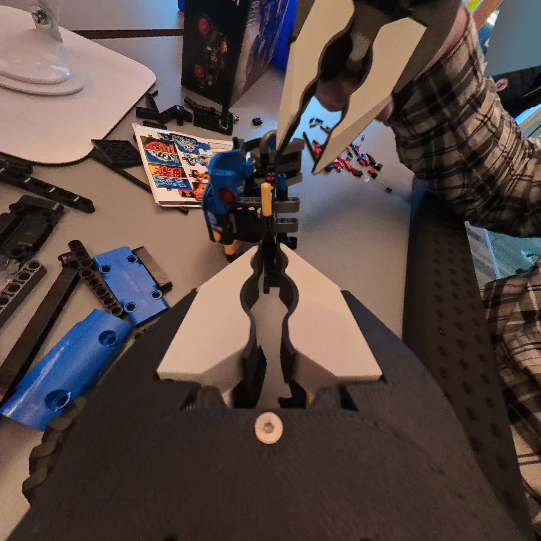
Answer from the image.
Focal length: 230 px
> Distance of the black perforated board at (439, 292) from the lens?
That's 25 cm.
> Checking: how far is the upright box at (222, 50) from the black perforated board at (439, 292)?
Close to 39 cm.
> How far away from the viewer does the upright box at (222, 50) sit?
Its depth is about 28 cm.
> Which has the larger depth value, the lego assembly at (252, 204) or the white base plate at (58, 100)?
The white base plate, by depth.
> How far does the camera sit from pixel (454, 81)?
Pixel (454, 81) sits about 23 cm away.
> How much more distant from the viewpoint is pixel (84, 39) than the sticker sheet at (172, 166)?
My estimate is 5 cm.
